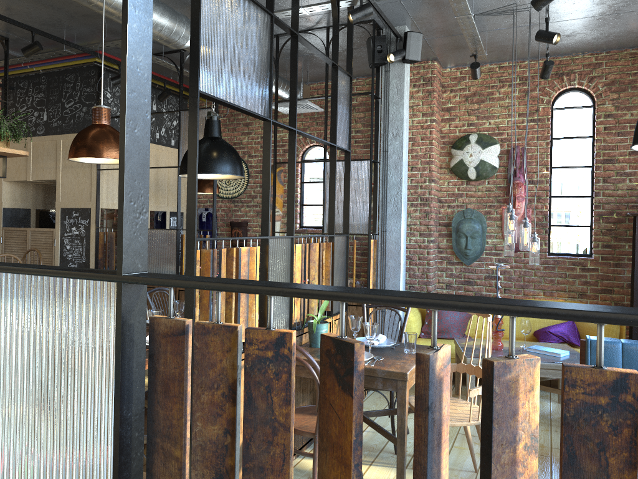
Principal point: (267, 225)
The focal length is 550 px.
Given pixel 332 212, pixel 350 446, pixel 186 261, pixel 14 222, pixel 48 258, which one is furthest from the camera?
pixel 14 222

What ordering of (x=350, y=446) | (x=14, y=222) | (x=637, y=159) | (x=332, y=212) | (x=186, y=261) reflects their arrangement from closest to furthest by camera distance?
(x=350, y=446) < (x=186, y=261) < (x=332, y=212) < (x=637, y=159) < (x=14, y=222)

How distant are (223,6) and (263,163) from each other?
864mm

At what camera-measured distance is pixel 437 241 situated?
245 inches

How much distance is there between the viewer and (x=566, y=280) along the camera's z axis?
5709 millimetres

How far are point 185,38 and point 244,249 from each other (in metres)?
2.21

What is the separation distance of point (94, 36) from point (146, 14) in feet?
17.0

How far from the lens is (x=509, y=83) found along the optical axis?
5.97 meters

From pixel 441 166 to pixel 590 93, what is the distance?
1.64 m

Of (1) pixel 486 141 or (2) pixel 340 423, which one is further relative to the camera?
(1) pixel 486 141

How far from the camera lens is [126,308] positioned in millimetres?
727

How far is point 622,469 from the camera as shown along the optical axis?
1.58 feet

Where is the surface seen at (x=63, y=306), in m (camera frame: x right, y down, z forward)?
(-0.29, 0.12, 0.78)

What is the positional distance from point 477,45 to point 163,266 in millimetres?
3802

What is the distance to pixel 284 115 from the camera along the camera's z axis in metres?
7.20

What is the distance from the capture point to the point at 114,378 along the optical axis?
0.72 metres

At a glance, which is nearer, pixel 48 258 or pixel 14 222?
pixel 48 258

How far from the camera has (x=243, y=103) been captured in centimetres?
285

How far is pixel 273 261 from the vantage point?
126 inches

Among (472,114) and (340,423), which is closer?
(340,423)

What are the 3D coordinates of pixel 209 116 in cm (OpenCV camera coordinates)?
(-45, -85, 428)

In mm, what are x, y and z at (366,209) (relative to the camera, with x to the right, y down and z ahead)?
(887, -143, 4883)

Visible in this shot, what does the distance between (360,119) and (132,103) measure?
625 centimetres
